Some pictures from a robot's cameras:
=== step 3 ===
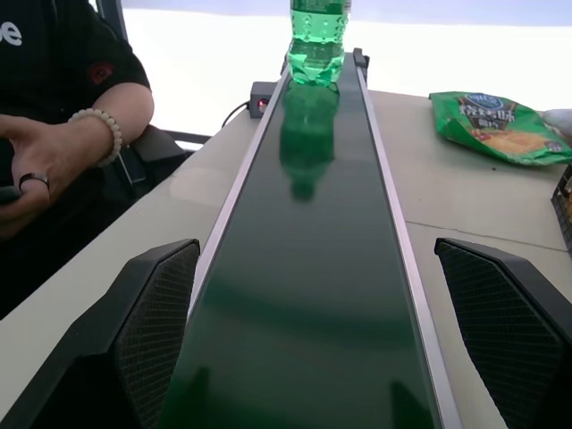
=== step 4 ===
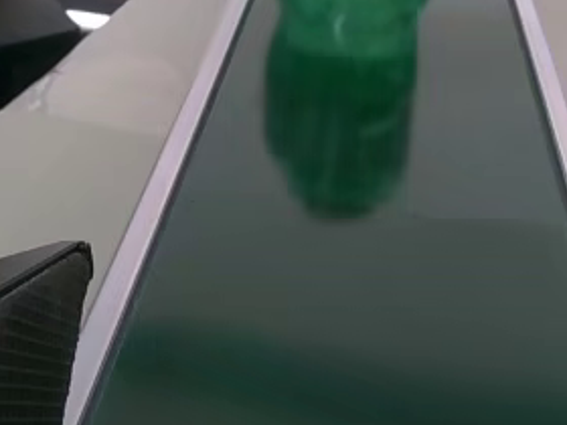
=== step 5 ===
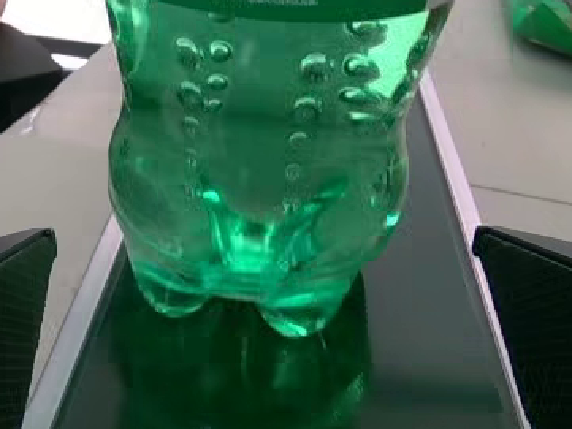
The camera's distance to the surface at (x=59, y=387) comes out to 0.112 meters.
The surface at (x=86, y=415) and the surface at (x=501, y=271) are 0.073 meters apart.
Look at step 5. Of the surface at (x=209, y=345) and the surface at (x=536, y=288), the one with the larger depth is the surface at (x=209, y=345).
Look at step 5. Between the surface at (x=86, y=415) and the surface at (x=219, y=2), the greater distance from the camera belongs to the surface at (x=86, y=415).
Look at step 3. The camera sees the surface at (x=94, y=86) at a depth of 0.622 meters.
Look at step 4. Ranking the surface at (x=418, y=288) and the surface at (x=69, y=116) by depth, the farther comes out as the surface at (x=69, y=116).
